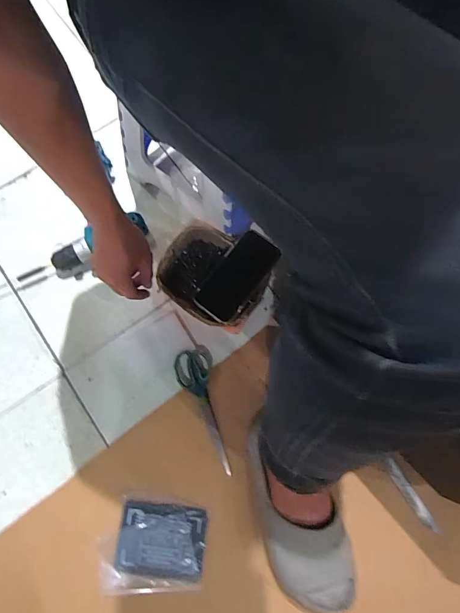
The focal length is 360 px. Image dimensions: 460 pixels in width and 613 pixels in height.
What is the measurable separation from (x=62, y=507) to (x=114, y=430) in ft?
0.47

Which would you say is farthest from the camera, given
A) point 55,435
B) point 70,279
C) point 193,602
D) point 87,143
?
point 70,279

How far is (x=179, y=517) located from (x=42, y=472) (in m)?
0.24

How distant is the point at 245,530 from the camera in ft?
1.91

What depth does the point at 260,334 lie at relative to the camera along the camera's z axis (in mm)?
668

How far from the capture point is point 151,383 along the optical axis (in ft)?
2.12

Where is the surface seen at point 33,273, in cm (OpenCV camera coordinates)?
(-37.4, -6.2, 68.1)

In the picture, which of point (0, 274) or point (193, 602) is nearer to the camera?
point (193, 602)

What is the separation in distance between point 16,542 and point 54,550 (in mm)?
68

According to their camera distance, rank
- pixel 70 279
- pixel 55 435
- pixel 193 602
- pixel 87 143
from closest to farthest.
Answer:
pixel 87 143, pixel 193 602, pixel 55 435, pixel 70 279

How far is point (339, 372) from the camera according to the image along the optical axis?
0.20m

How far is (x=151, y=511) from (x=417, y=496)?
439 millimetres

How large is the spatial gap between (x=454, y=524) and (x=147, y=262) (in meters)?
0.66

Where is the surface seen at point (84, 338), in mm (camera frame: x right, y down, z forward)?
(-268, 58, 661)

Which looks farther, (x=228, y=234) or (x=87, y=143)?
(x=228, y=234)

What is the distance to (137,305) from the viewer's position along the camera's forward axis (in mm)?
675

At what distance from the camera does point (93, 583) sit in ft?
1.81

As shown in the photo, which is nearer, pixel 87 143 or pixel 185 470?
pixel 87 143

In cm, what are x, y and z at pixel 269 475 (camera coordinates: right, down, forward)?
(6.1, 26.2, 55.5)

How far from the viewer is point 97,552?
0.56m

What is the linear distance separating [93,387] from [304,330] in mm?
512

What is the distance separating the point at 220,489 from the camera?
0.60 meters

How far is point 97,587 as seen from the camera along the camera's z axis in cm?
55.2
